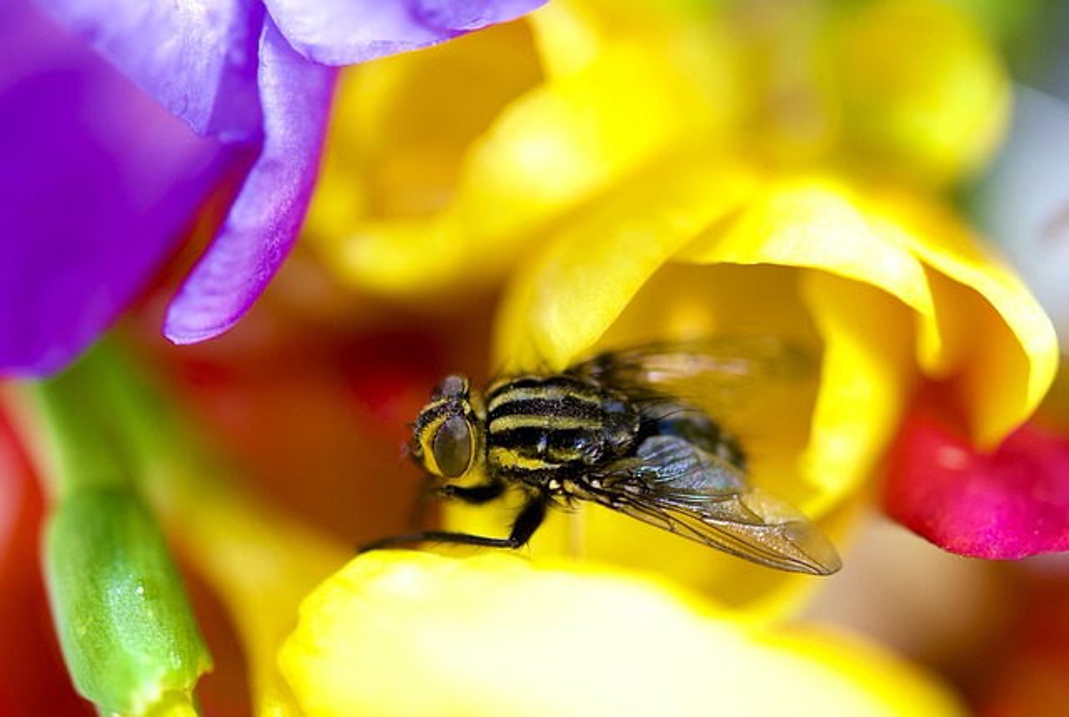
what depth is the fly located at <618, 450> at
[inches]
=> Maybe 3.0 in.
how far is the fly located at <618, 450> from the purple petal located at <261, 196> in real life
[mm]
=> 15 mm
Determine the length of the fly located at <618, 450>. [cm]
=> It comes to about 1.2 cm.
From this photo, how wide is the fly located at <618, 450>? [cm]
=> Close to 0.4 cm.
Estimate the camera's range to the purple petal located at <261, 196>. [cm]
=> Roughly 6.4 cm.
